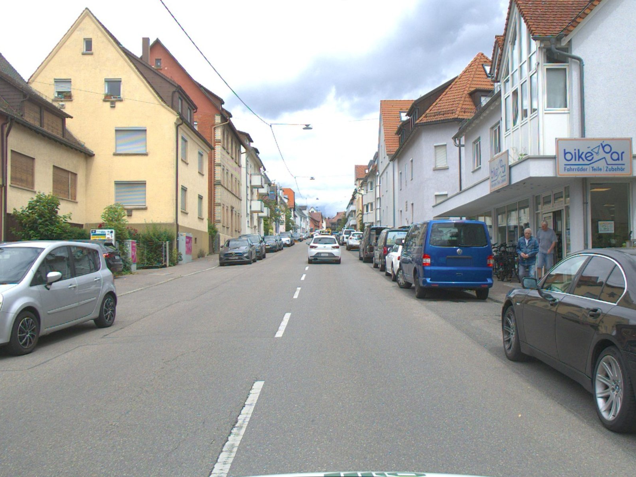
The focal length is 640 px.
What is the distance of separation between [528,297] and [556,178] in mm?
10425

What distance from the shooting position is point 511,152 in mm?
20082

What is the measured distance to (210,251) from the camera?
47480 millimetres

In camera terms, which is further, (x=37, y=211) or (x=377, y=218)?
(x=377, y=218)

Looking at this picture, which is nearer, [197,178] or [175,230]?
[175,230]

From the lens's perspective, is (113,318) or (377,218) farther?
(377,218)

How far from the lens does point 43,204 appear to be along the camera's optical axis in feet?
89.5

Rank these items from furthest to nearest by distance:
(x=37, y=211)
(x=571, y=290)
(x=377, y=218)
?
(x=377, y=218) > (x=37, y=211) > (x=571, y=290)

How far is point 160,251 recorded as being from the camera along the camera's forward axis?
35512 mm

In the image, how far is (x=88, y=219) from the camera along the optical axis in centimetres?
3636

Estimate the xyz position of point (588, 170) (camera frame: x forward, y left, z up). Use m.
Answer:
(16.19, -6.93, 1.66)

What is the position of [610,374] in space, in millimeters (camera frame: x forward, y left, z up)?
(5548, -2567, -1135)

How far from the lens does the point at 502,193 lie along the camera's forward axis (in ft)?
68.1

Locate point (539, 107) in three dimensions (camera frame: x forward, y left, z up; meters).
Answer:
(17.27, -6.04, 3.39)

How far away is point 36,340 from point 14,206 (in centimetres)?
2080

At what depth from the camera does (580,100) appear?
16.6 m

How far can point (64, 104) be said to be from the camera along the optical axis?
36.6 m

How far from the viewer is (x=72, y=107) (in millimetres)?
36670

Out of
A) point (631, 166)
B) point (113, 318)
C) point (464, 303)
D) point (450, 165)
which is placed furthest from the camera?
point (450, 165)

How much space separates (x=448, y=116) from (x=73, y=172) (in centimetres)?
2219

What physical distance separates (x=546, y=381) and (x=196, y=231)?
3689 cm

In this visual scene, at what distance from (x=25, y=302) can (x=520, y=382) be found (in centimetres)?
677

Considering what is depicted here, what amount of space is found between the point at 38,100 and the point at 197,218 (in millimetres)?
13546
